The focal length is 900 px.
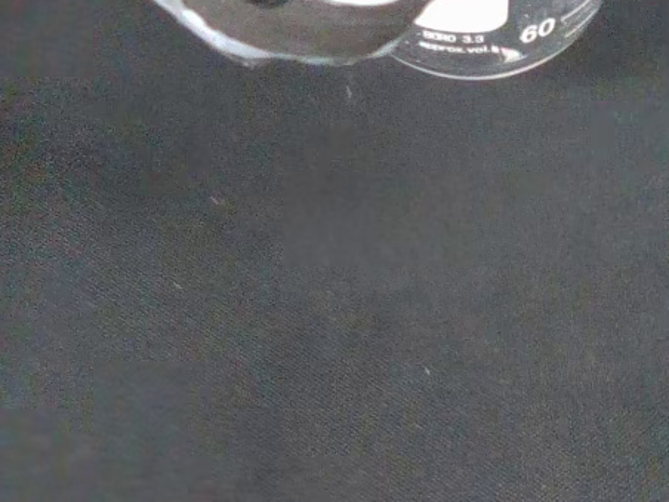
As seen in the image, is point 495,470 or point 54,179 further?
point 54,179

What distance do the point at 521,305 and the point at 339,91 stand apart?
74 mm

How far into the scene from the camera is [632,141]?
0.219 meters

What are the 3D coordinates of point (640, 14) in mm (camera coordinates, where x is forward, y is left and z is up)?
(233, -80, 62)

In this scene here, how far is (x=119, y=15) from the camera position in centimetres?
25.1

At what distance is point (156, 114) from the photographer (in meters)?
0.237

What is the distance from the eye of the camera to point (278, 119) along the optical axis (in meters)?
0.232

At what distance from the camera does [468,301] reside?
0.207 meters

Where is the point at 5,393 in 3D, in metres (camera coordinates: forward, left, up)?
(0.211, 0.074, -0.032)

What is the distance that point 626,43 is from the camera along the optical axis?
9.05 inches

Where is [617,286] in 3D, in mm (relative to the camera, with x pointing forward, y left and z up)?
(204, -65, -8)

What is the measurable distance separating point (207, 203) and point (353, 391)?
60 millimetres

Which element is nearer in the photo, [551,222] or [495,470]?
[495,470]

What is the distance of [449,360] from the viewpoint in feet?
0.663

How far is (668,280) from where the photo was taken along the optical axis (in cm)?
20.4

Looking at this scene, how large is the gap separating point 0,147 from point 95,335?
6.0cm

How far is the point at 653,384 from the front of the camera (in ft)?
0.640

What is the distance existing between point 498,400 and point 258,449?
5.4 centimetres

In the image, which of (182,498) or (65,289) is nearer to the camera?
(182,498)

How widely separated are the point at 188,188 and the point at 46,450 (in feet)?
0.227

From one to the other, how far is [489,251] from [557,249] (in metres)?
0.016
